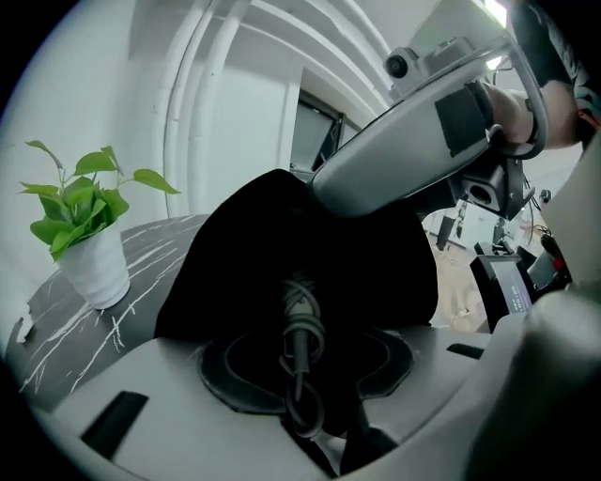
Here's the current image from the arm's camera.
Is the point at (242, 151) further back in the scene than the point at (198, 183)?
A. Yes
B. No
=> A.
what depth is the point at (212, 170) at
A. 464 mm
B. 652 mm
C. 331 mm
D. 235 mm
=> B.
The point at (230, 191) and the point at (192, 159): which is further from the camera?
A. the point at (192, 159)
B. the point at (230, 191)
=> B.
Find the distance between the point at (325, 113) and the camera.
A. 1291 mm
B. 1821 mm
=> A.
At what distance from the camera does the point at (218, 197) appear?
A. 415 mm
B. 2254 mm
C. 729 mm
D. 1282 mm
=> C.
